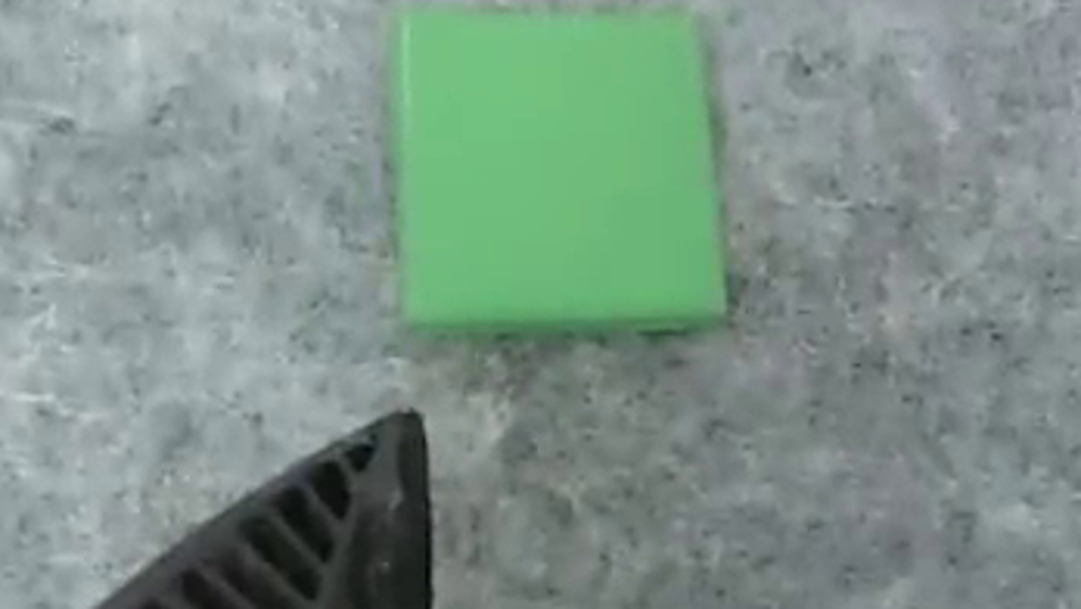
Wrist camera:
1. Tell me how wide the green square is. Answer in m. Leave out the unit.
0.04
